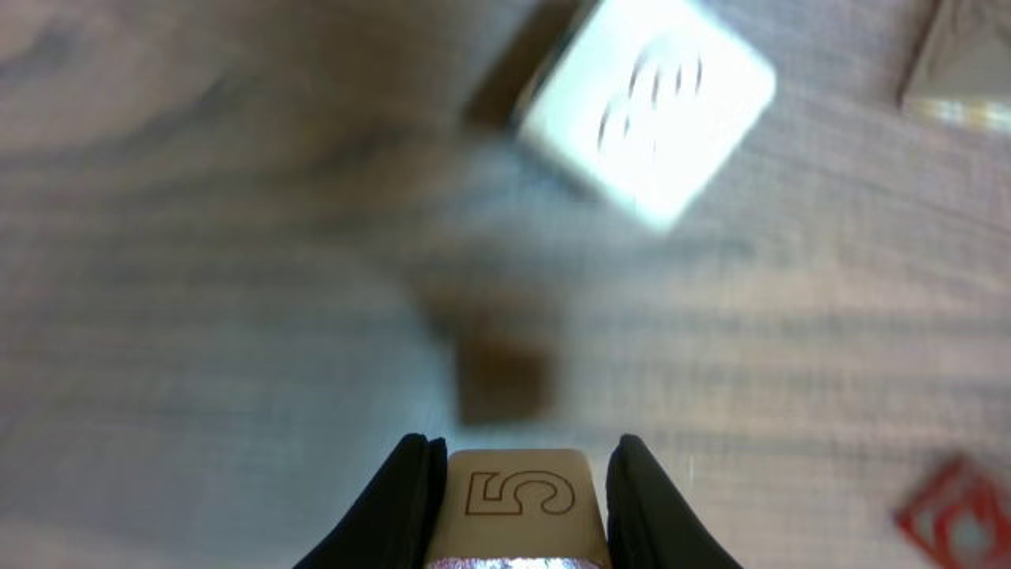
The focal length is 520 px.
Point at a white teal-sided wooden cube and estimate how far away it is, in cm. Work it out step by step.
Pixel: (648, 103)
Edges: (570, 43), (725, 161)
Apparent size = √((725 − 570)² + (161 − 43)²) = 195 px
Real size ≈ 3.0 cm
Depth = focal length × real size ÷ apparent size = 520 × 3.0 ÷ 195 = 8.0 cm
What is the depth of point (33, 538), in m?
0.128
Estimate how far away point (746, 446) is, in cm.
13.8
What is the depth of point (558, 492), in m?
0.083
